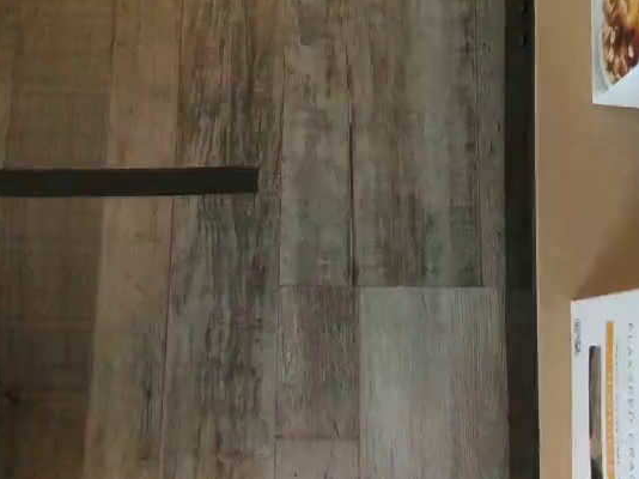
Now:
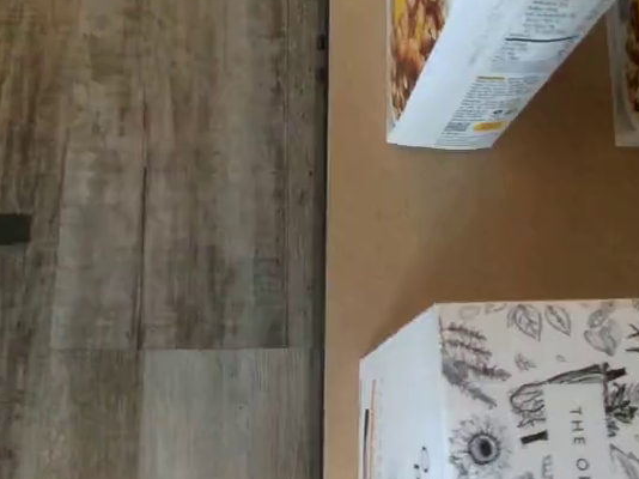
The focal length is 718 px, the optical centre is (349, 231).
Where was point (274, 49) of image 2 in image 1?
[463, 9]
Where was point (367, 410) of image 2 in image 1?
[596, 346]
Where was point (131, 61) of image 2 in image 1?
[334, 25]
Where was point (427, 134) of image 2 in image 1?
[638, 97]
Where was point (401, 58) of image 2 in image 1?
[626, 28]
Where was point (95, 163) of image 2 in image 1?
[307, 121]
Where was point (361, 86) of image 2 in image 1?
[567, 50]
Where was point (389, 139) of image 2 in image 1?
[595, 100]
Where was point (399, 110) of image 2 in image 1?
[616, 75]
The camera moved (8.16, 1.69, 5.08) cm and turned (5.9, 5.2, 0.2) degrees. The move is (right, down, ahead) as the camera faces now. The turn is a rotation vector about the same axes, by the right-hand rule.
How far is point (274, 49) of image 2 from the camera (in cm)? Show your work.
In image 1: (463, 9)
Lens distortion: small
Corrected for the turn = (463, 9) rotated by (-5.9, -5.2, -0.2) degrees = (394, 89)
Parallax in x = 394 - 274 = 120 px
Pixels from centre = 394 - 349 = 45 px
Depth = (focal length * move right - pixels from centre * move ahead) / parallax = (718 * 8.16 - 45 * 5.08) / 120 = (5858.88 - 228.6) / 120 = 5630.28 / 120 = 46.9 cm
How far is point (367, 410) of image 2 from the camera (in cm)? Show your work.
In image 1: (596, 346)
Lens distortion: small
Corrected for the turn = (596, 346) rotated by (-5.9, -5.2, -0.2) degrees = (530, 418)
Parallax in x = 530 - 367 = 163 px
Pixels from centre = 530 - 349 = 181 px
Depth = (focal length * move right - pixels from centre * move ahead) / parallax = (718 * 8.16 - 181 * 5.08) / 163 = (5858.88 - 919.48) / 163 = 4939.4 / 163 = 30.3 cm
